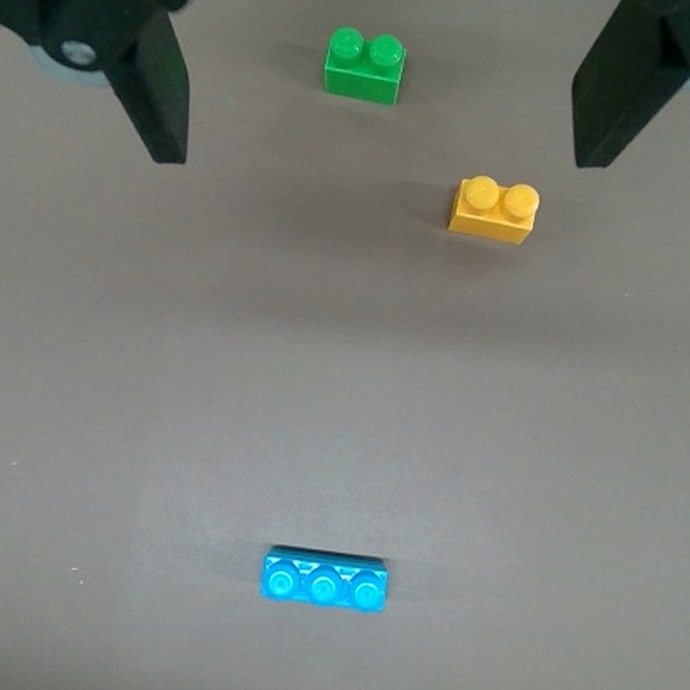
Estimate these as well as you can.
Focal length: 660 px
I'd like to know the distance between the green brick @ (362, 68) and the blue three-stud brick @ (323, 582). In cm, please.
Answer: 40.8cm.
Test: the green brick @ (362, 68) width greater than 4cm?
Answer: Yep.
